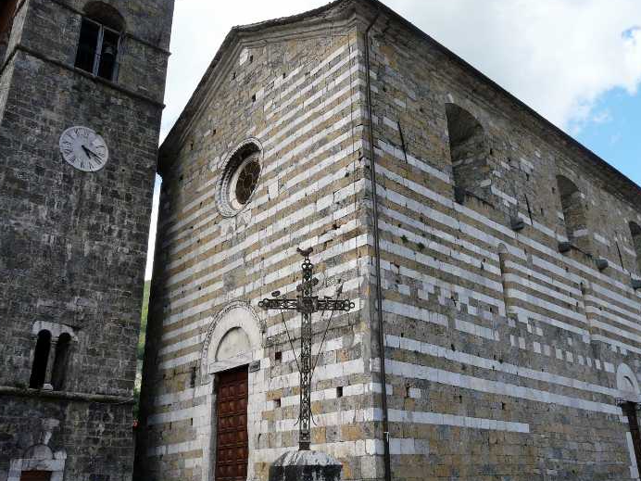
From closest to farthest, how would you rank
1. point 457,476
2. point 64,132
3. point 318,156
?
1. point 457,476
2. point 318,156
3. point 64,132

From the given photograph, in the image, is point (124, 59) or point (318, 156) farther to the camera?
point (124, 59)

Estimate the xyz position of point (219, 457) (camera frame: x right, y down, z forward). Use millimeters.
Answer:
(-1710, 3690, 10602)

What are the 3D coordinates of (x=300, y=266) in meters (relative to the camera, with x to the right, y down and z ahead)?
(-0.32, 0.41, 9.91)

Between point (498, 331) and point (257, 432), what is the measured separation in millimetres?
4339

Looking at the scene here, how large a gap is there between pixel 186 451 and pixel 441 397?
491cm

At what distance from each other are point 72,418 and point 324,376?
5113mm

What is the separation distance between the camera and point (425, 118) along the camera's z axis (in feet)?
36.4

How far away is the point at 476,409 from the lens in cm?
941

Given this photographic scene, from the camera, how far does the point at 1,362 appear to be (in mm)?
10567

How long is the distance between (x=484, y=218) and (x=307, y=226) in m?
3.55

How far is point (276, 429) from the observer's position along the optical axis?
934 cm

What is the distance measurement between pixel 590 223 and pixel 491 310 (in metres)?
5.73

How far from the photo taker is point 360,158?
31.0 ft

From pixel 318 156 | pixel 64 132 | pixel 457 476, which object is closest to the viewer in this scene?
pixel 457 476

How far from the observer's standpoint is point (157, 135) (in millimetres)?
14132

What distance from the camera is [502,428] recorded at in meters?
9.73

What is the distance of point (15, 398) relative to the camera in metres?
10.5

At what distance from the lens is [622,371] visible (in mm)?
13473

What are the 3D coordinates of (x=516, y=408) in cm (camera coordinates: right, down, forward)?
(321, 275, 1015)

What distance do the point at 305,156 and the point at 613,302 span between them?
8422 millimetres

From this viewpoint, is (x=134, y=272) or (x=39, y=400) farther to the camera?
(x=134, y=272)

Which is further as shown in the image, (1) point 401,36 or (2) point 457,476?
(1) point 401,36
